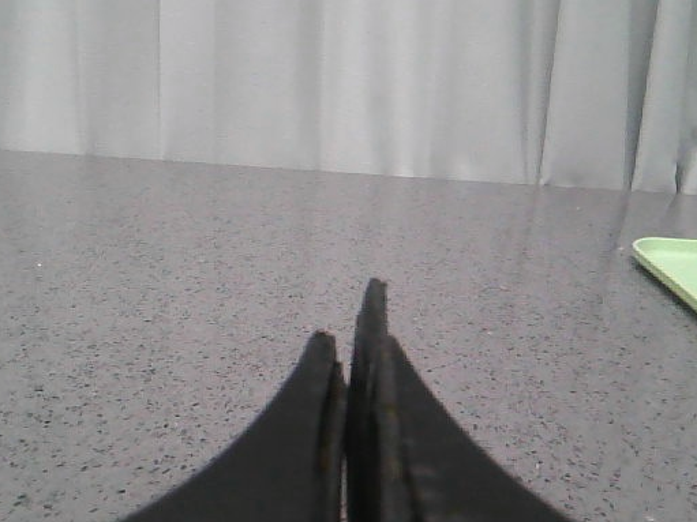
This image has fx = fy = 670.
Given the spot at (649, 169) and the spot at (41, 438), return the one closer to the camera.
=> spot at (41, 438)
What's the range from the camera to the spot at (510, 425) (cm)? Number only.
=> 30.7
How far is the spot at (330, 451) from me, looking through this camera (cm)? Number only.
=> 8.5
